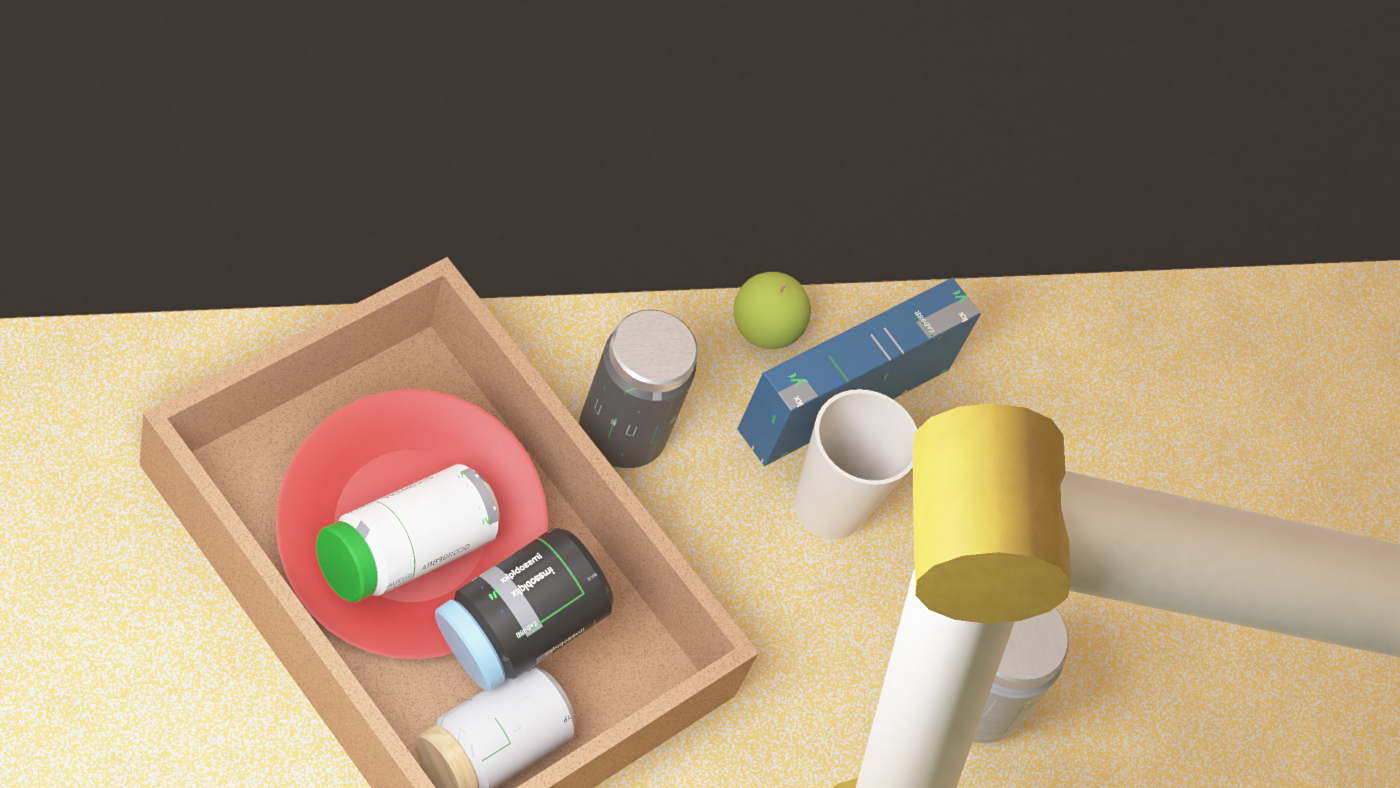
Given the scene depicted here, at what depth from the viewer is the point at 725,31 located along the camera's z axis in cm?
306.4

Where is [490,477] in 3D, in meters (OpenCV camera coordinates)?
(-0.150, 0.060, 1.912)

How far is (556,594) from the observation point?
181.0 cm

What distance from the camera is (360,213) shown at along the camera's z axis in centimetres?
283.1

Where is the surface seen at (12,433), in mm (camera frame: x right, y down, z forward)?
(-493, 28, 1912)

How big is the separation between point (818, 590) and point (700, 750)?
0.537 ft

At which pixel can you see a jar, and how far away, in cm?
(639,387), 190.7 cm

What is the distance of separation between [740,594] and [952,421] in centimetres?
63.3

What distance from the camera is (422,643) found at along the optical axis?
1875 mm

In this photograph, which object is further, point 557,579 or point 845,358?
point 845,358

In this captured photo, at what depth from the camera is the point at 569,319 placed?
6.769 ft

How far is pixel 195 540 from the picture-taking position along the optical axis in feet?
6.223

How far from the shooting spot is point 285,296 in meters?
2.760

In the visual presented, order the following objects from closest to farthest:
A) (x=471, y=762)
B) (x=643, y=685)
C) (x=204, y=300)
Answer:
1. (x=471, y=762)
2. (x=643, y=685)
3. (x=204, y=300)

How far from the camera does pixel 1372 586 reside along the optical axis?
141.4 cm

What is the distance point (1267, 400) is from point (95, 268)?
1222mm

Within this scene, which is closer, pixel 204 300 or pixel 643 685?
pixel 643 685

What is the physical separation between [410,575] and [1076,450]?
57.2cm
